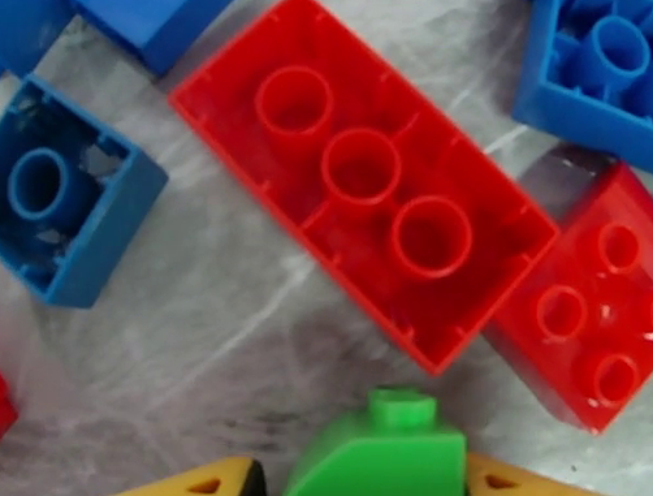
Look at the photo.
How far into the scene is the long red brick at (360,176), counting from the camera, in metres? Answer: 0.094
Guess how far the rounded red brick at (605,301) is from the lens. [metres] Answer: 0.085
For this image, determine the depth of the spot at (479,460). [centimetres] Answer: 8.5
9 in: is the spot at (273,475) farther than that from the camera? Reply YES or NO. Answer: NO
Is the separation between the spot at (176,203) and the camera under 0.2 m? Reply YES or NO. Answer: YES
